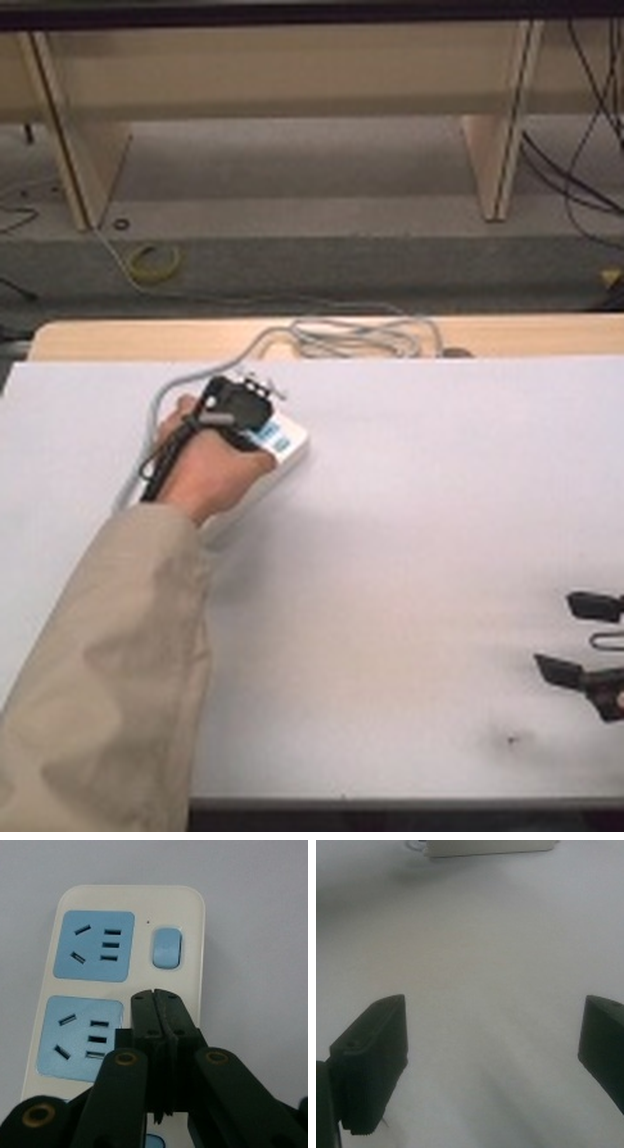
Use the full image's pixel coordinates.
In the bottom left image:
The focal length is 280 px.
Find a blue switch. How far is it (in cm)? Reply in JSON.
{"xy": [164, 948], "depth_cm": 11.8}
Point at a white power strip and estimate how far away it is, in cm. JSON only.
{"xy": [128, 975], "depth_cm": 11.9}
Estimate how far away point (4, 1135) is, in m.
0.051
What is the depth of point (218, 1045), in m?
0.136
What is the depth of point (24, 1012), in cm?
15.4
